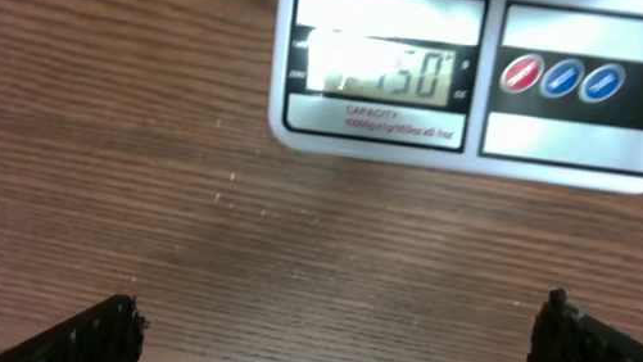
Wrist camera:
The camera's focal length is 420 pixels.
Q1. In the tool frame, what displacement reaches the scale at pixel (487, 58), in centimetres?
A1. Right by 5.1 centimetres, then up by 4.4 centimetres, then forward by 8.0 centimetres

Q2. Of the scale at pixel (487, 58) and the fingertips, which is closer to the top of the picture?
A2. The scale at pixel (487, 58)

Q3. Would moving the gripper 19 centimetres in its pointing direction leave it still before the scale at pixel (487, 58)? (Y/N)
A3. N

